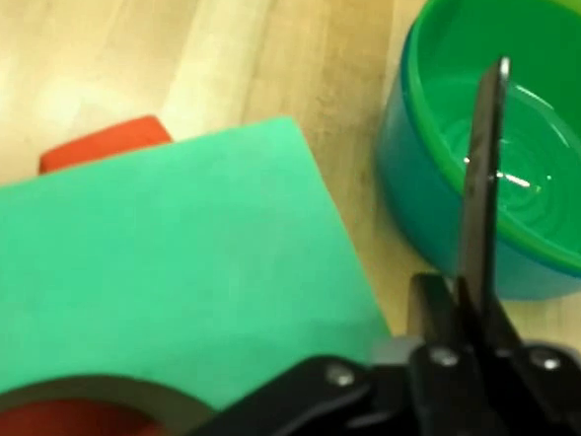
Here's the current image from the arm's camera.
- What distance is the green bowl at (559, 128) from the camera at? A rough figure will do.
- About 30 centimeters.
- Of the two, the surface at (381, 298) and the surface at (562, 379), which is closest to the camera?
- The surface at (562, 379), by the look of it.
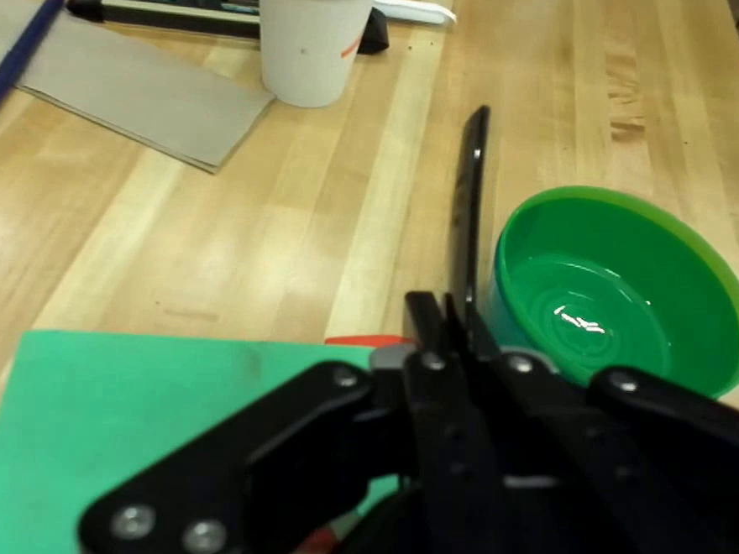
- What distance is the brown napkin at (128, 91) from the camera at? A rough figure will do.
- About 39 centimeters.
- Of the two, the blue pen at (19, 55) and the surface at (669, 546), which is closest to the camera?
- The surface at (669, 546), by the look of it.
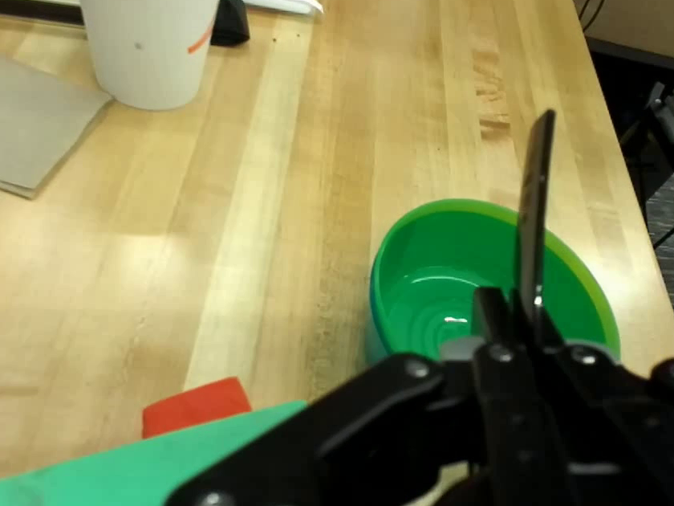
- What distance is the surface at (88, 422) from the camera at? A rough figure will do.
- About 25 centimeters.
- Of the two, the surface at (173, 42) and the surface at (439, 85), which is closest to the camera?
- The surface at (173, 42), by the look of it.
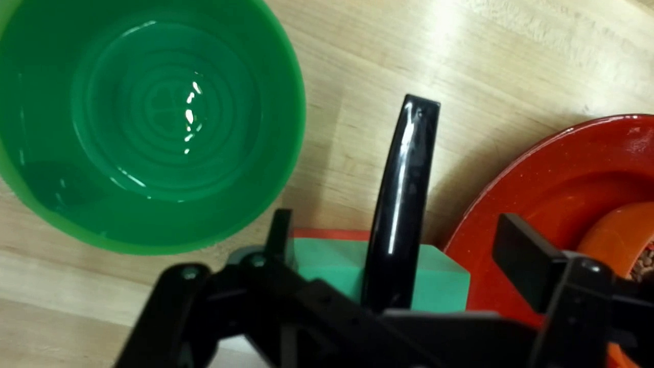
- What distance is the round green bowl at (153, 128) from the camera at? A rough figure will do.
- About 19 centimeters.
- Of the two, the surface at (407, 340) and the glossy black tapering handle at (401, 193), which is closest to the camera?
- The surface at (407, 340), by the look of it.
